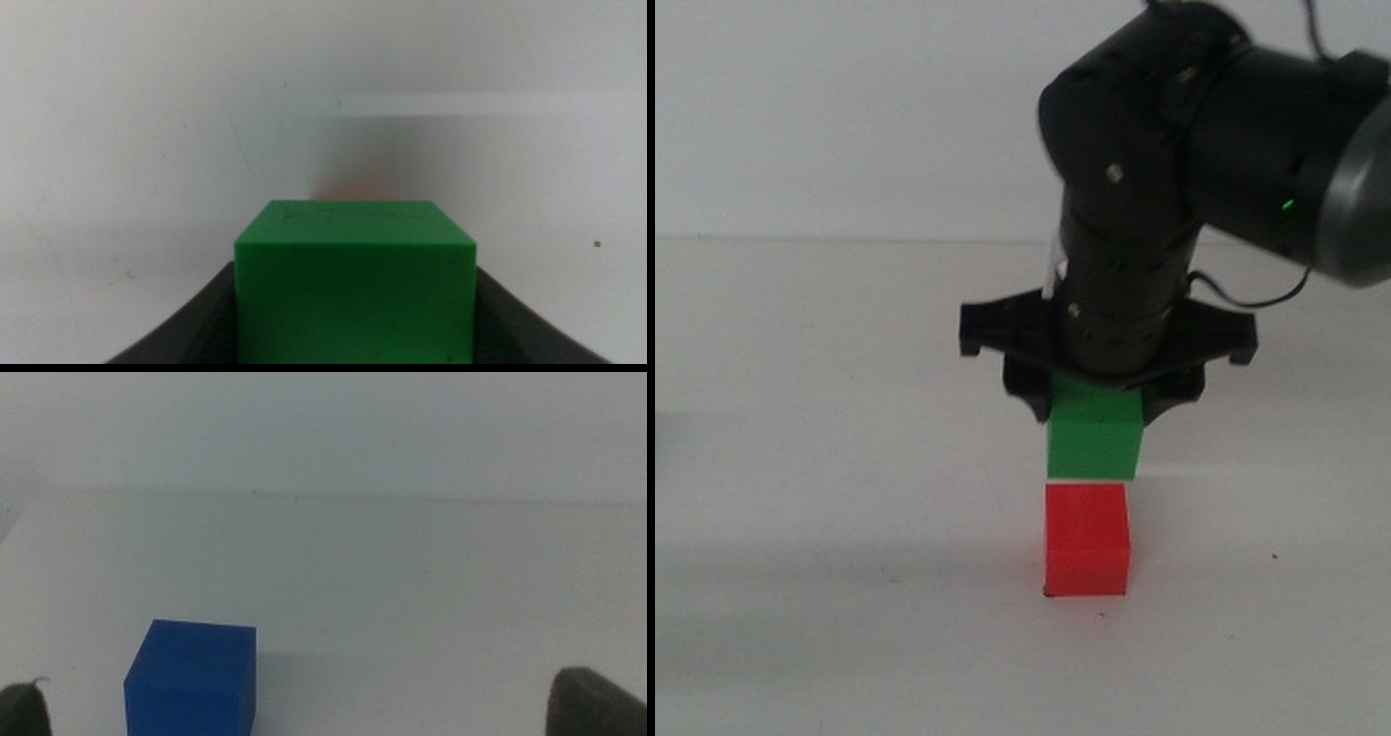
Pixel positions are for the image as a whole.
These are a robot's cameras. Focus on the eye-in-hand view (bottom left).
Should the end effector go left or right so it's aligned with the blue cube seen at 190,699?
left
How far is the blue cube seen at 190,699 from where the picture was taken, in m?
0.343 meters
